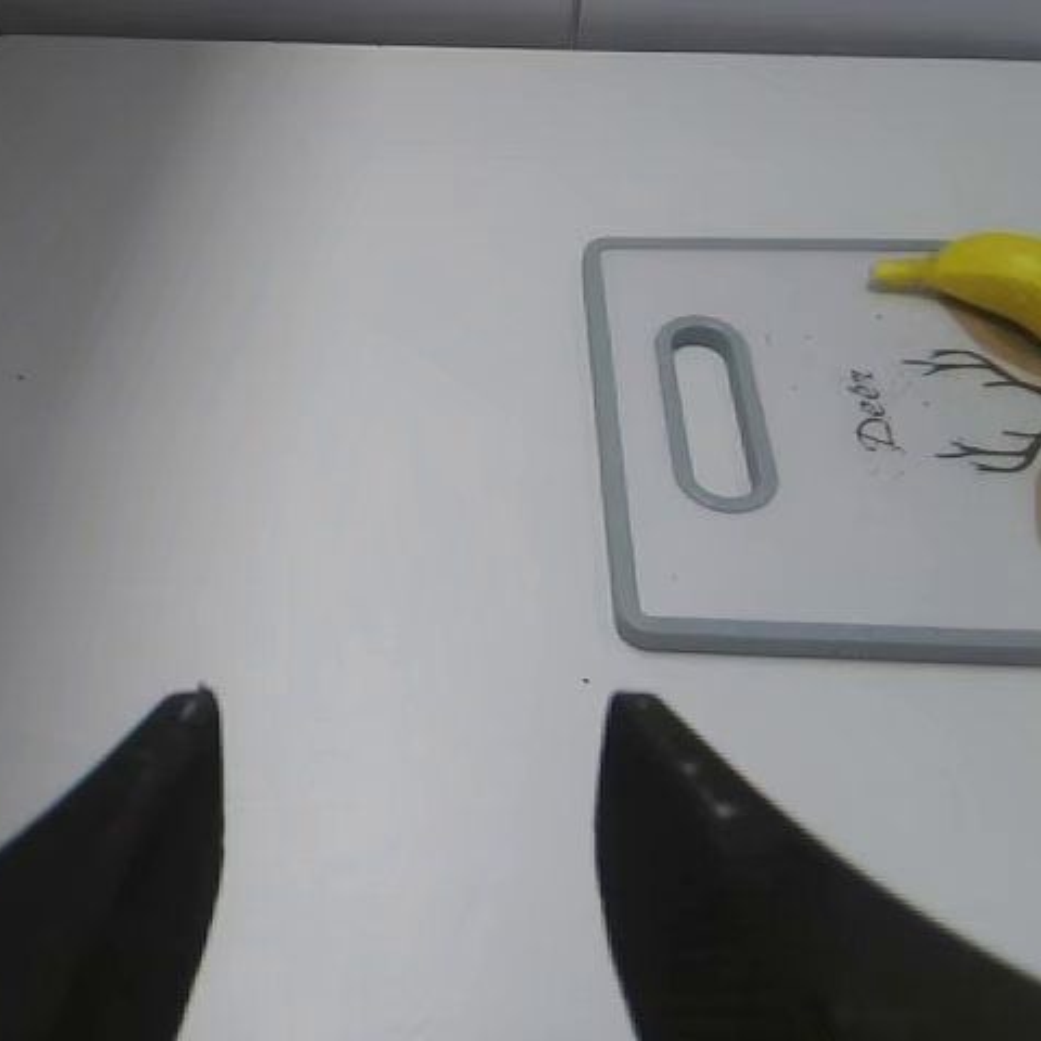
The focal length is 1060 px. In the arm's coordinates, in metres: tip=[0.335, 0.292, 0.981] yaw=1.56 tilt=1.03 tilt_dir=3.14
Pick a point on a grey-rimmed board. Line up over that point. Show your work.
Grey-rimmed board: pixel (645, 434)
Spot straight below the gripper: below the image
Gap right in the image ≈ 0.100 m
Gap up in the image ≈ 0.247 m
Image right, in the arm's axes = (cos(yaw), sin(yaw)) = (cos(1.56), sin(1.56)) = (0.011, 1.000)
Image up, in the arm's axes = (-sin(yaw), cos(yaw)) = (-1.000, 0.011)
Move = gap right × image right + gap up × image up = 0.100 × (0.011, 1.000) + 0.247 × (-1.000, 0.011) = (-0.246, 0.103) m
New position = tip + move = (0.335, 0.292) + (-0.246, 0.103) = (0.089, 0.395) m
Length of the move = √((-0.246)² + 0.103²) = 0.267 m
Lined up before the move (within 0.02 m)? 0.267 ≥ 0.02, so no
